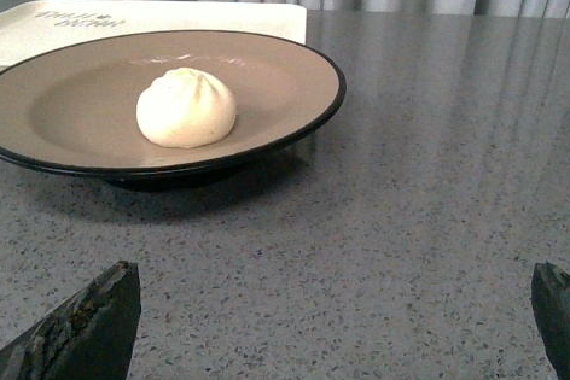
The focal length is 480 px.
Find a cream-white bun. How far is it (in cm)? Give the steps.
Location: (186, 109)
Edges: (137, 108), (236, 108)
Apparent span = 236 − 137 = 99 px
Physical span ≈ 5.8 cm
Depth = focal length × physical span ÷ apparent span = 480 × 5.8 ÷ 99 = 28.1 cm
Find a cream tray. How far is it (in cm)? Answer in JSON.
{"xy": [10, 31], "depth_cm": 56.7}
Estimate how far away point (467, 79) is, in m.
0.45
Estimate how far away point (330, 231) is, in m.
0.25
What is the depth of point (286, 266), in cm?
22.4
